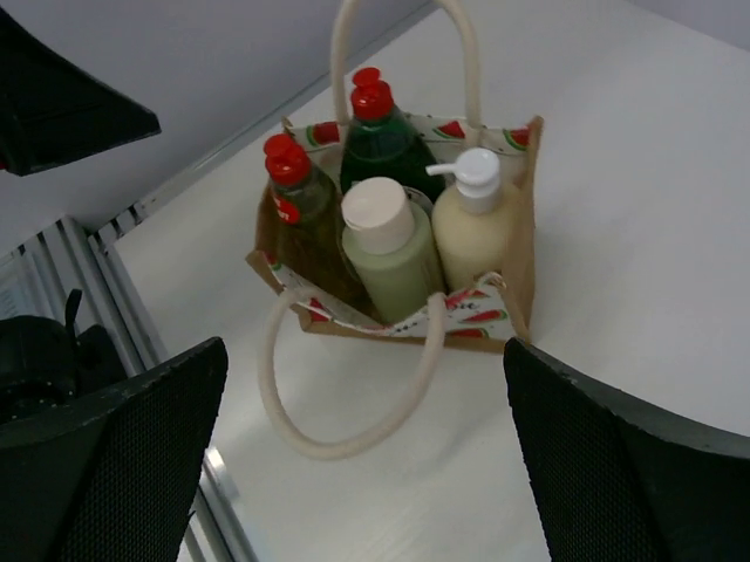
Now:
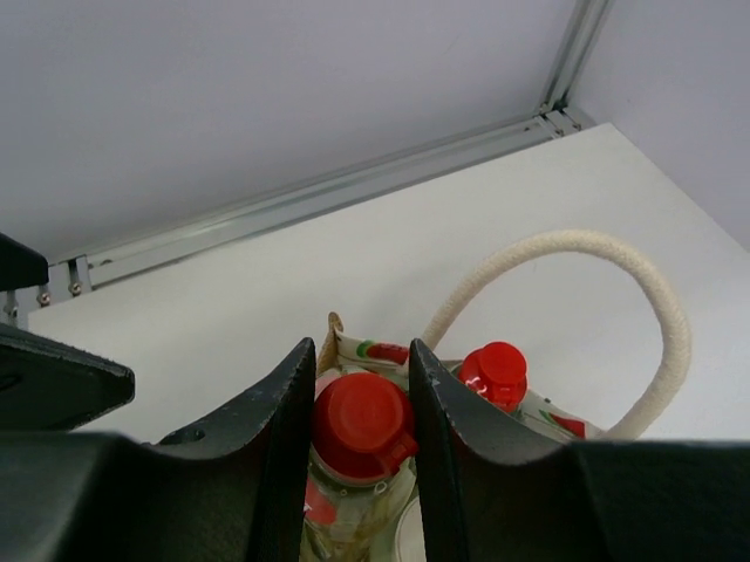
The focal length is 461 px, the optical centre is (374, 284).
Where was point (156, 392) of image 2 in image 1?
[207, 262]
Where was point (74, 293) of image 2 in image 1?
[137, 223]
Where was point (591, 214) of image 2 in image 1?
[503, 36]
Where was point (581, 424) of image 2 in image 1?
[456, 123]
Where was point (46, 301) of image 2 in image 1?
[121, 234]
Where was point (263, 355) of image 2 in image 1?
hidden
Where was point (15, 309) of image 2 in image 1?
[100, 248]
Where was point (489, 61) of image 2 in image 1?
out of view
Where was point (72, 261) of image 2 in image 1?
[131, 207]
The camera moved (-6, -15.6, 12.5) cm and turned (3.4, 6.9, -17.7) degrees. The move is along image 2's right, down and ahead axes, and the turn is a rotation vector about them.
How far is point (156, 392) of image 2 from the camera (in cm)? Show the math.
Match in image 1: (207, 262)
Lens distortion: small
Corrected for the turn = (207, 262) rotated by (-3.4, -6.9, 17.7) degrees = (154, 228)
Parallax in y = 228 - 392 = -164 px
Pixels from centre = 228 - 284 = -56 px
Depth = (focal length * move down - pixels from centre * move ahead) / parallax = (461 * (-15.6) - (-56) * 12.5) / (-164) = (-7191.6 - (-700)) / (-164) = -6491.6 / (-164) = 39.6 cm
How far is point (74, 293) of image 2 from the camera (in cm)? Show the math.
Match in image 1: (137, 223)
Lens distortion: small
Corrected for the turn = (137, 223) rotated by (-3.4, -6.9, 17.7) degrees = (94, 165)
Parallax in y = 165 - 293 = -128 px
Pixels from centre = 165 - 284 = -119 px
Depth = (focal length * move down - pixels from centre * move ahead) / parallax = (461 * (-15.6) - (-119) * 12.5) / (-128) = (-7191.6 - (-1487.5)) / (-128) = -5704.1 / (-128) = 44.6 cm
